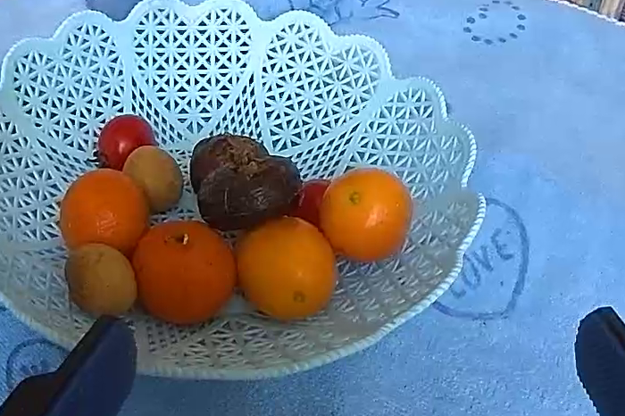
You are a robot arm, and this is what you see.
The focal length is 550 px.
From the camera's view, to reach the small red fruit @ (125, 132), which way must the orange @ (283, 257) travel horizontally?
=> left
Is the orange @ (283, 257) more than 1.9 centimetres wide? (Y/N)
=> Y
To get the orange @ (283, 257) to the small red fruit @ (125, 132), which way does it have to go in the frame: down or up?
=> up
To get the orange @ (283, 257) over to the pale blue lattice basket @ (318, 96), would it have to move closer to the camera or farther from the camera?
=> farther
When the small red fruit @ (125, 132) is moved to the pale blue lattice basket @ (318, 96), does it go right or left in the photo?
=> right
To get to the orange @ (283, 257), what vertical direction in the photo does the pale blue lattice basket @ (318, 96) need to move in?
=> down
